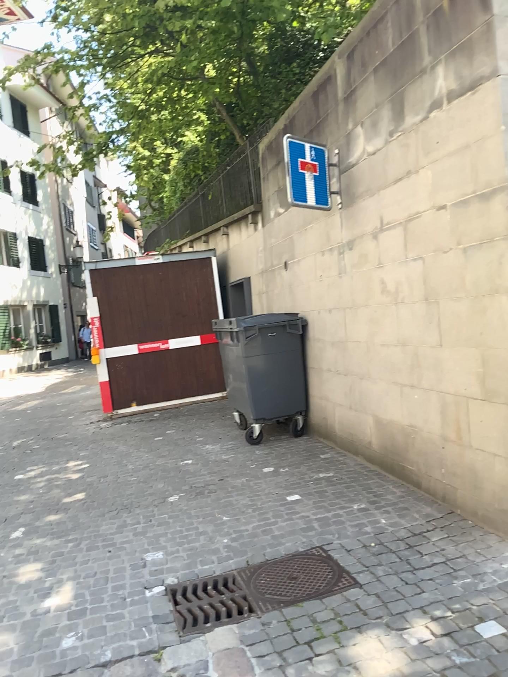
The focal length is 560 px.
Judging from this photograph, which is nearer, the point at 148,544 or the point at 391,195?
the point at 148,544

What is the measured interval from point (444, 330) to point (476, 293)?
0.38m

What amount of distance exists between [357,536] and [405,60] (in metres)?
3.06

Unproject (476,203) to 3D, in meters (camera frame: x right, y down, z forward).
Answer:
(1.23, -0.74, 3.12)

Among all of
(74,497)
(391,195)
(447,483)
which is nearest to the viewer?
(447,483)

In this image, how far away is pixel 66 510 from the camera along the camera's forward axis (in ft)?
14.1

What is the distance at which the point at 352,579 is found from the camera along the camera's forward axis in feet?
9.34

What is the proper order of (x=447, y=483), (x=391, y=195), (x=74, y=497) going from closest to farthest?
(x=447, y=483) → (x=391, y=195) → (x=74, y=497)

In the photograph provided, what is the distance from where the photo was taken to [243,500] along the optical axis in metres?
4.18

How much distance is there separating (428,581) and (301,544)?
0.81 metres

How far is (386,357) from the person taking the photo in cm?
427

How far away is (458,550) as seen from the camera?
119 inches

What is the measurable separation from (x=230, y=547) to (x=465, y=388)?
170cm

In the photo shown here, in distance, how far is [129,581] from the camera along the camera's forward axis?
3107 millimetres

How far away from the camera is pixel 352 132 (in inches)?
181

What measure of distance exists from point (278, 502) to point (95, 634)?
1698 millimetres

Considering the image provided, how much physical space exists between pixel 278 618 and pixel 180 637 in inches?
17.6

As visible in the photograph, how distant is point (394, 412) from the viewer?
166 inches

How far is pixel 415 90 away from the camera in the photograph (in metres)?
3.62

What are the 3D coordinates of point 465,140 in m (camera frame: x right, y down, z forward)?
(1.19, -1.11, 3.18)

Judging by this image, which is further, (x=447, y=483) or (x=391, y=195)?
(x=391, y=195)

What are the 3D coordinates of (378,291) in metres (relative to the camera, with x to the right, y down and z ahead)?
(0.95, -0.35, 4.32)
